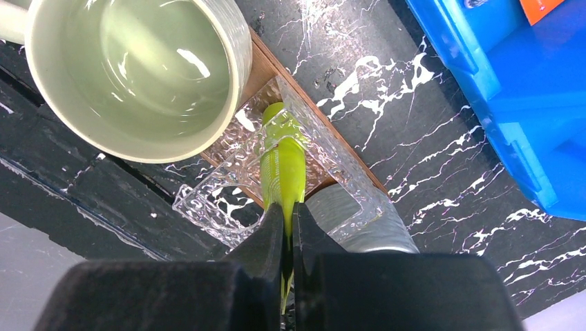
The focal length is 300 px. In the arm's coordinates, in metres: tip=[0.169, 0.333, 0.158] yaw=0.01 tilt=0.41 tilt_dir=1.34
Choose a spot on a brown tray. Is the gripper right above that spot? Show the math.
Brown tray: pixel (267, 58)
Where the gripper would land: (276, 195)
Error right in the picture ≈ 0.001 m
Error up in the picture ≈ 0.055 m
Picture right, in the arm's axes = (cos(yaw), sin(yaw)) = (cos(0.01), sin(0.01)) = (1.000, 0.010)
Picture up, in the arm's axes = (-sin(yaw), cos(yaw)) = (-0.010, 1.000)
Move = error right × picture right + error up × picture up = 0.001 × (1.000, 0.010) + 0.055 × (-0.010, 1.000) = (0.000, 0.055) m
Goal = tip + move = (0.169, 0.333) + (0.000, 0.055) = (0.169, 0.388) m
Length of the move = √(0.000² + 0.055²) = 0.055 m
Lined up (within 0.02 m)? 0.055 ≥ 0.02, so no
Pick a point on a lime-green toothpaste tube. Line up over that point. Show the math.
Lime-green toothpaste tube: pixel (282, 165)
Where the gripper would land: (276, 195)
Error right in the picture ≈ 0.003 m
Error up in the picture ≈ 0.014 m
Picture right, in the arm's axes = (cos(yaw), sin(yaw)) = (cos(0.01), sin(0.01)) = (1.000, 0.010)
Picture up, in the arm's axes = (-sin(yaw), cos(yaw)) = (-0.010, 1.000)
Move = error right × picture right + error up × picture up = 0.003 × (1.000, 0.010) + 0.014 × (-0.010, 1.000) = (0.003, 0.014) m
Goal = tip + move = (0.169, 0.333) + (0.003, 0.014) = (0.172, 0.347) m
Length of the move = √(0.003² + 0.014²) = 0.014 m
Lined up before moving (within 0.02 m)? 0.014 < 0.02, so yes
